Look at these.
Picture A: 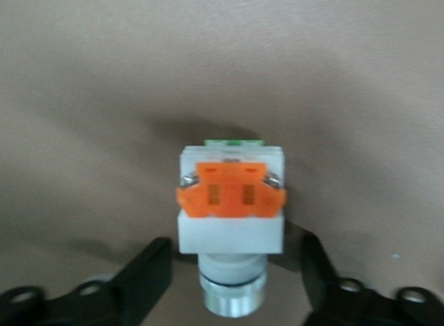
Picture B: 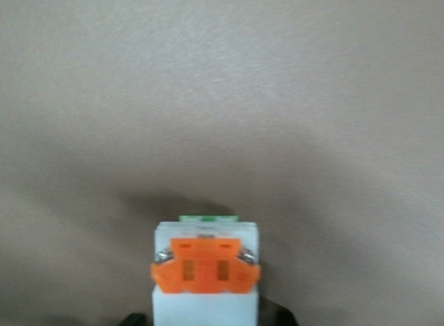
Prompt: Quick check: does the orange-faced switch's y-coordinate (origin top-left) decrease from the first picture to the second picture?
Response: no

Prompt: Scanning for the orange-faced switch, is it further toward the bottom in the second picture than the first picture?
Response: yes

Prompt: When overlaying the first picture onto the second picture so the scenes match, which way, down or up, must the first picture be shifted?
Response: down

